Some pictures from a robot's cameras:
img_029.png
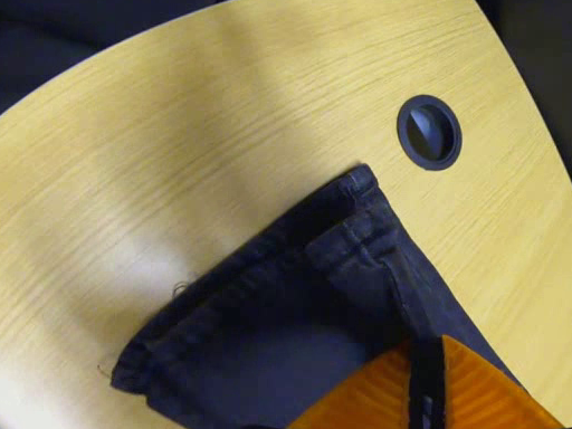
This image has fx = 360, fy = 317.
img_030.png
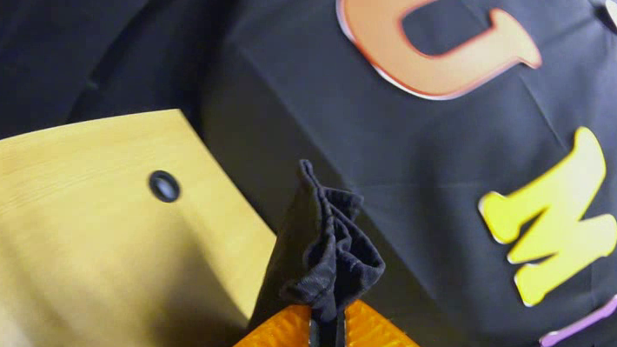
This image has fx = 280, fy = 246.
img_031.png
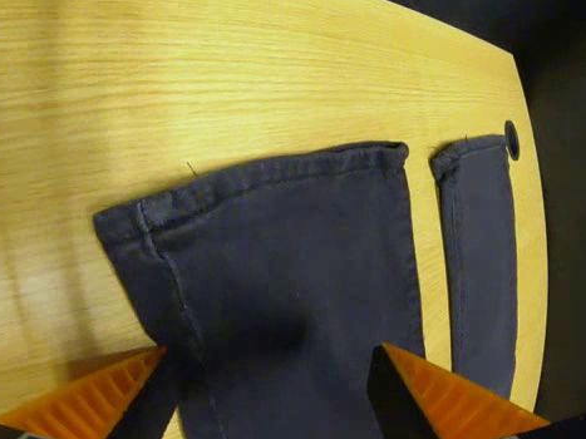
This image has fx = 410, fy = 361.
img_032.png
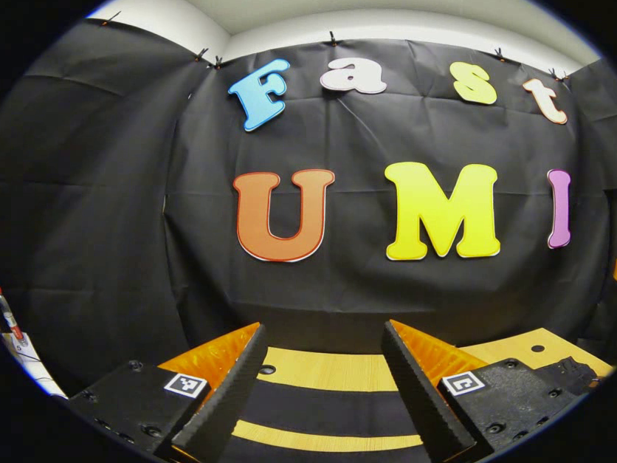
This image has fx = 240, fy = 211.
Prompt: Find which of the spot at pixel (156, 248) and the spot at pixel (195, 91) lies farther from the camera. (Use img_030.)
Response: The spot at pixel (195, 91)

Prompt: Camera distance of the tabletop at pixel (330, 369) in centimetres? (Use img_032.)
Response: 52.2 cm

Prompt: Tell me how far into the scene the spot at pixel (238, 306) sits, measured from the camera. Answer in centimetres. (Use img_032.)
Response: 67.0 cm

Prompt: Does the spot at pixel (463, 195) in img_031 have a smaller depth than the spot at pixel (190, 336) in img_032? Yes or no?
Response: Yes

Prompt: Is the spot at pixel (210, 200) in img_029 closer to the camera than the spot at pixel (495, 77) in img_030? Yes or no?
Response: Yes

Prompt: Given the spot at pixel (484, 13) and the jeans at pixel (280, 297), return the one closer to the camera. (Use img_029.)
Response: The jeans at pixel (280, 297)

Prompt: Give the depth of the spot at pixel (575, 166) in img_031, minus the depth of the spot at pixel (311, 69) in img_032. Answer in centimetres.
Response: -19.4 cm

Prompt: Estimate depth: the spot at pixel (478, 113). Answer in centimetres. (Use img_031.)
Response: 34.4 cm

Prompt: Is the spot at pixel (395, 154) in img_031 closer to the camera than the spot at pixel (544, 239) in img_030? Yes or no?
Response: Yes

